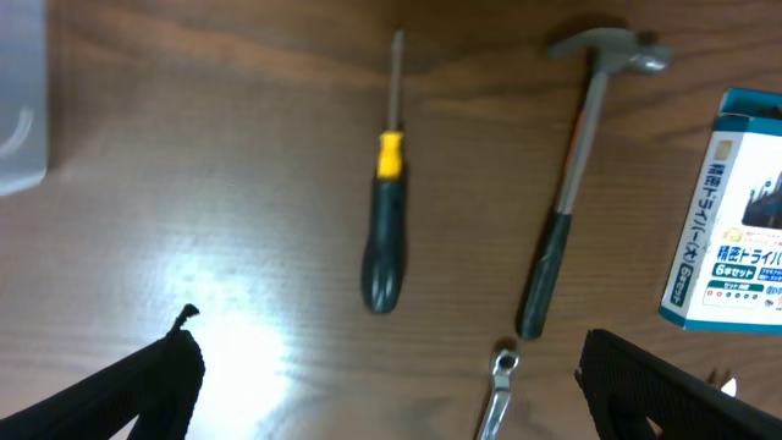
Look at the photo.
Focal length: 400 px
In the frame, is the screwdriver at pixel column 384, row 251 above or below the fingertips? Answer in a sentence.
In the frame, the screwdriver at pixel column 384, row 251 is above the fingertips.
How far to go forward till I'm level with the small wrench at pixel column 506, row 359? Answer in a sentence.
The forward distance from the fingertips along the gripper's pointing direction to the small wrench at pixel column 506, row 359 is 124mm.
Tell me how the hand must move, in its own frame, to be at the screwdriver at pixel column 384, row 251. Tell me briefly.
The gripper should go 2mm left, 32mm down and 112mm forward.
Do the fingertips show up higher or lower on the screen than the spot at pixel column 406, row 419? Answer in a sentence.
The fingertips are higher in the picture.
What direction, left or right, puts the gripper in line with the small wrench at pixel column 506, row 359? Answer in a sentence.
To grasp the small wrench at pixel column 506, row 359, the jaws have to slide right.
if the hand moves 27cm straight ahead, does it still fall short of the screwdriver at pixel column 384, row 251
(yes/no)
no
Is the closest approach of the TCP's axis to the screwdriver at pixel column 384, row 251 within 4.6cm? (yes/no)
yes
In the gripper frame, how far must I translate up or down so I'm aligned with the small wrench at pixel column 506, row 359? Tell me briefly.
Move the gripper 119mm down.
